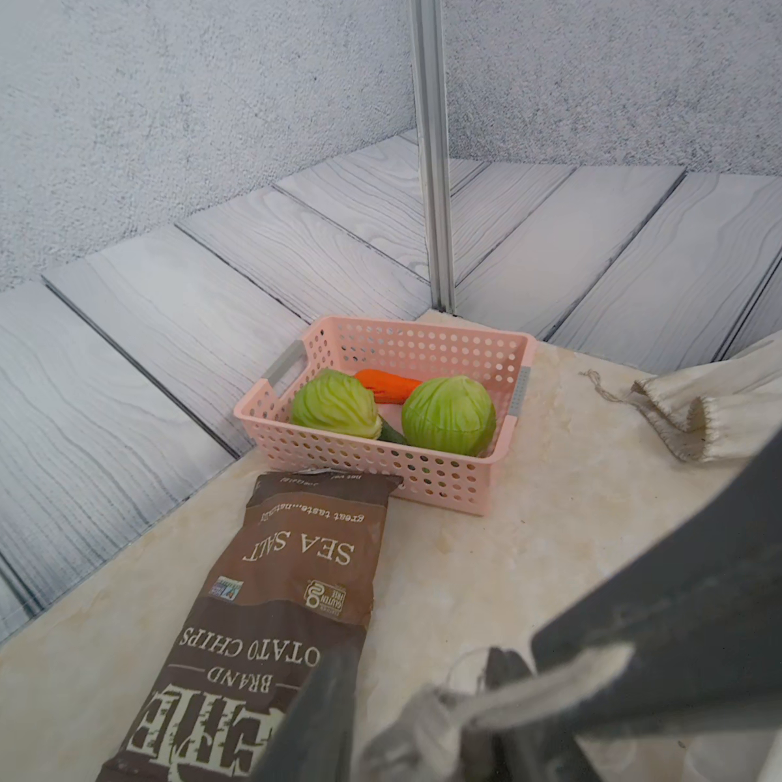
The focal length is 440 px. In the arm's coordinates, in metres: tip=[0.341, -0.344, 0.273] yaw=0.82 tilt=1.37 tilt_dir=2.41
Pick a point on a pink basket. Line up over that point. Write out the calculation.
Pink basket: pixel (376, 467)
Going straight down, the gripper lands: below the picture
Gap right in the picture: about -0.043 m
Gap up in the picture: about 0.248 m
Picture right, in the arm's axes = (cos(yaw), sin(yaw)) = (cos(0.82), sin(0.82)) = (0.682, 0.731)
Picture up, in the arm's axes = (-sin(yaw), cos(yaw)) = (-0.731, 0.682)
Move = gap right * picture right + gap up * picture up = -0.043 * (0.682, 0.731) + 0.248 * (-0.731, 0.682) = (-0.211, 0.138) m
Goal = tip + move = (0.341, -0.344) + (-0.211, 0.138) = (0.130, -0.206) m
Distance to move = sqrt((-0.211)^2 + 0.138^2) = 0.252 m
Lined up before the move (within 0.02 m)? 0.252 >= 0.02, so no
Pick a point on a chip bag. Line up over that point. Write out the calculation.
Chip bag: pixel (302, 575)
Going straight down, the gripper lands: below the picture
Gap right in the picture: about -0.099 m
Gap up in the picture: about 0.153 m
Picture right, in the arm's axes = (cos(yaw), sin(yaw)) = (cos(0.82), sin(0.82)) = (0.682, 0.731)
Picture up, in the arm's axes = (-sin(yaw), cos(yaw)) = (-0.731, 0.682)
Move = gap right * picture right + gap up * picture up = -0.099 * (0.682, 0.731) + 0.153 * (-0.731, 0.682) = (-0.179, 0.032) m
Goal = tip + move = (0.341, -0.344) + (-0.179, 0.032) = (0.162, -0.312) m
Distance to move = sqrt((-0.179)^2 + 0.032^2) = 0.182 m
Lined up before the move (within 0.02 m)? 0.182 >= 0.02, so no
